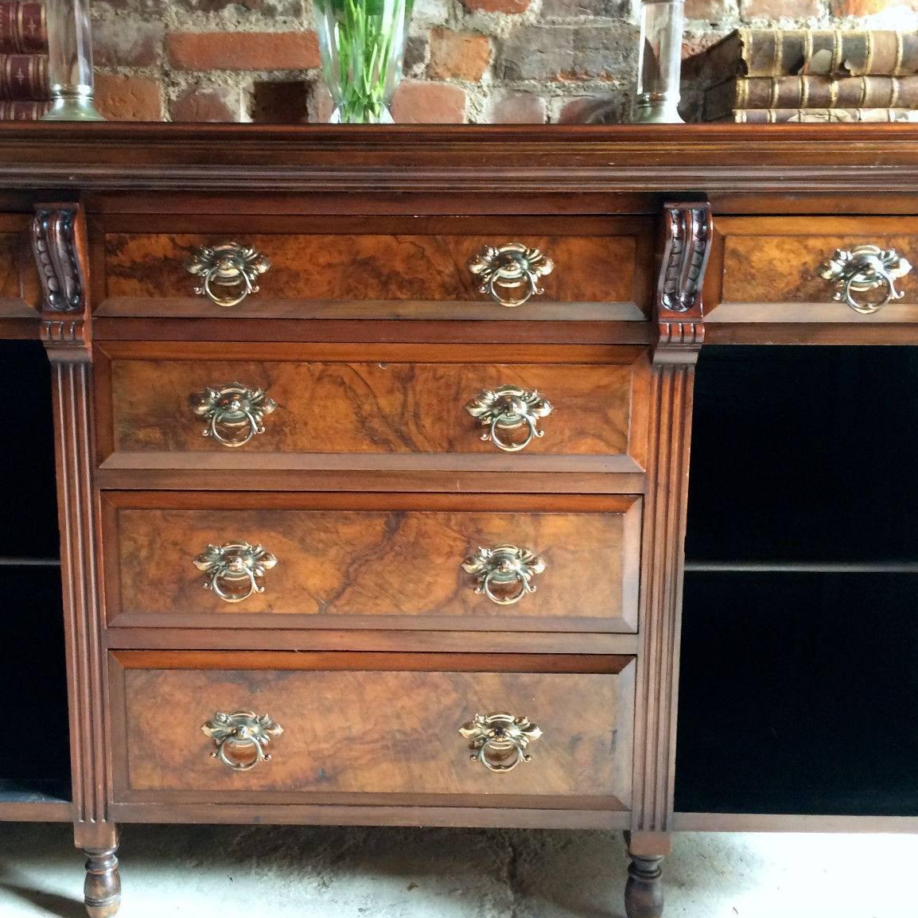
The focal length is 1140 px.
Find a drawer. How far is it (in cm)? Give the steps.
Position in the image: (375, 265)
Edge pixels: (99, 265), (649, 269)
Span in the image = sqrt((649 - 99)^2 + (269 - 265)^2) = 550 px
Actual span ≈ 57.8 cm
Distance = focal length * actual span / span in the image = 1140 * 57.8 / 550 = 119.8 cm
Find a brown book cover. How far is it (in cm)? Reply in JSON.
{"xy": [810, 55], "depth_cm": 134.7}
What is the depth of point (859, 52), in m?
1.341
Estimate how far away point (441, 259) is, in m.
1.201
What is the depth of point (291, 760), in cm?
128.6
